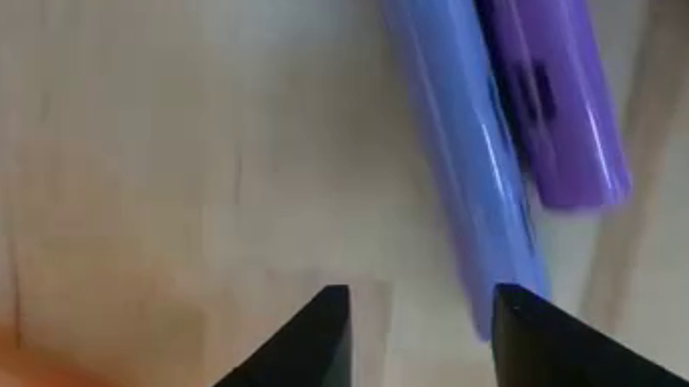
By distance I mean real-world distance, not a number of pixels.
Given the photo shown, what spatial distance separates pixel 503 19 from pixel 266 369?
7.7 cm

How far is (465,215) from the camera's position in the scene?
0.413 feet

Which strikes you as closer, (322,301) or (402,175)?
(322,301)

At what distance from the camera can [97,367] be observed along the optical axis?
0.159 m

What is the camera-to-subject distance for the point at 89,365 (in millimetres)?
159

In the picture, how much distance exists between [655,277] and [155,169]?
0.371ft

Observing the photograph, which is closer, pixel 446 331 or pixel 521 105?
pixel 521 105

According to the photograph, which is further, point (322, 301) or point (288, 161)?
point (288, 161)

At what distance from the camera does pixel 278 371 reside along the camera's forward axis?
2.93 inches

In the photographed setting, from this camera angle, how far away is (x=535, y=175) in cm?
12.7

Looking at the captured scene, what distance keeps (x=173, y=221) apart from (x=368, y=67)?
0.055m

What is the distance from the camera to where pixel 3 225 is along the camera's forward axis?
0.488 feet

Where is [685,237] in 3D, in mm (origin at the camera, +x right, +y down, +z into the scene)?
(75, 10, 140)

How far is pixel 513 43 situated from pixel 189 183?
73mm

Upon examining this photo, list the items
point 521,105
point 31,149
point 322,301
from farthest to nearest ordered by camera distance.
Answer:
point 31,149 → point 521,105 → point 322,301

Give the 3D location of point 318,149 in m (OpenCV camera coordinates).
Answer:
(-0.005, -0.009, 0.139)

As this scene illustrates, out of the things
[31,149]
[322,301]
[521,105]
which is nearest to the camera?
[322,301]

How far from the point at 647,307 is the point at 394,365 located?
60 mm

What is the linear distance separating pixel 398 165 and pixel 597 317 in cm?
5.9

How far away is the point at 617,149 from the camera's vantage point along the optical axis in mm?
123

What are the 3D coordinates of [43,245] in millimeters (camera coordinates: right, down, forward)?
(-68, 12, 150)

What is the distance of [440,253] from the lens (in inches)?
5.70

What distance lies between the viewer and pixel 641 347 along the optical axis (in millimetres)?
149
